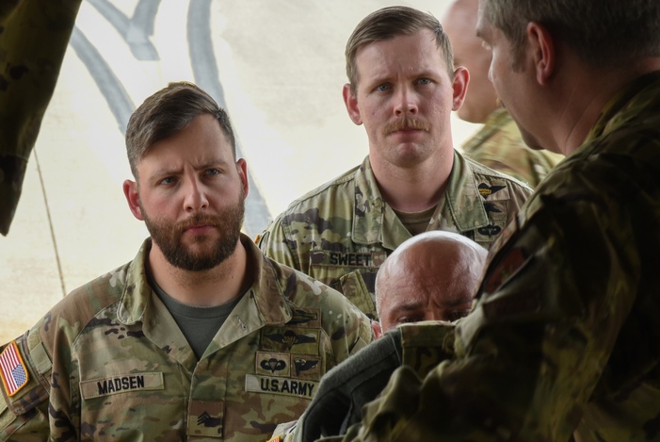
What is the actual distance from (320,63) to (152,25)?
174cm

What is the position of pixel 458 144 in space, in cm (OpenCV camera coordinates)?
(96, -57, 1683)

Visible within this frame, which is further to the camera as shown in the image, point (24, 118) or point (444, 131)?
point (444, 131)

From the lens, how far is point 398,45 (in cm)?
756

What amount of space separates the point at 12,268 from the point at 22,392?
8465 millimetres

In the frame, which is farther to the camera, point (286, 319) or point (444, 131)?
point (444, 131)

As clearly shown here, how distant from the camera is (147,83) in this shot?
19.0 meters

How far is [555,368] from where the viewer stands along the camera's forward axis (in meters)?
2.69

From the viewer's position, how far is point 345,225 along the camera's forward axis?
7692mm

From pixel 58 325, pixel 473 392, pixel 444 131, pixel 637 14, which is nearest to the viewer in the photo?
pixel 473 392

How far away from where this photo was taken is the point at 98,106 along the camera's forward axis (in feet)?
60.2

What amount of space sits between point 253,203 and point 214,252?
32.4 feet

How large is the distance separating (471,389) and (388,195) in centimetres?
502

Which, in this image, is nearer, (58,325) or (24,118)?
(24,118)

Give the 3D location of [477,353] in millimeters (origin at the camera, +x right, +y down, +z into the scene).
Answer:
(181, 162, 2740)

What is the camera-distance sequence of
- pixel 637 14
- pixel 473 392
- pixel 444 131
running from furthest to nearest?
pixel 444 131
pixel 637 14
pixel 473 392

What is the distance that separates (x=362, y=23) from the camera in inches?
310

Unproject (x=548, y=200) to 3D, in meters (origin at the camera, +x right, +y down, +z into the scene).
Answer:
(0.28, -0.03, 2.86)

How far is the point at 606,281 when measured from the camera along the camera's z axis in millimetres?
2768

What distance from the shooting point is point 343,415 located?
343cm

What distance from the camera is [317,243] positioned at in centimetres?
766

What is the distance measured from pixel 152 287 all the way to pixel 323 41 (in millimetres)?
14772

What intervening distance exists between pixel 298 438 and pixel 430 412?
843 mm
